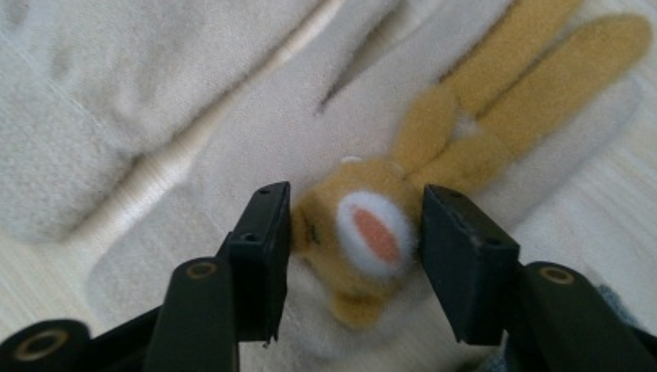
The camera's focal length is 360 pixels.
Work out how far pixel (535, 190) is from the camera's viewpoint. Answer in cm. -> 12.2 centimeters.
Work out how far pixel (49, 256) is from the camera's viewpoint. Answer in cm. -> 13.5 centimeters.
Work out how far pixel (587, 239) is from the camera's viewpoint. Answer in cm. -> 11.8 centimeters.
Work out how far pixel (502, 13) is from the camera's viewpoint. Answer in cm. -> 12.2 centimeters.
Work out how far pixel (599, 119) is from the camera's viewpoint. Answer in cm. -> 12.2 centimeters.
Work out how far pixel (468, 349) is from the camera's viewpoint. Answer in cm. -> 11.7 centimeters.
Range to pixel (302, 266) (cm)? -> 9.9 centimeters.
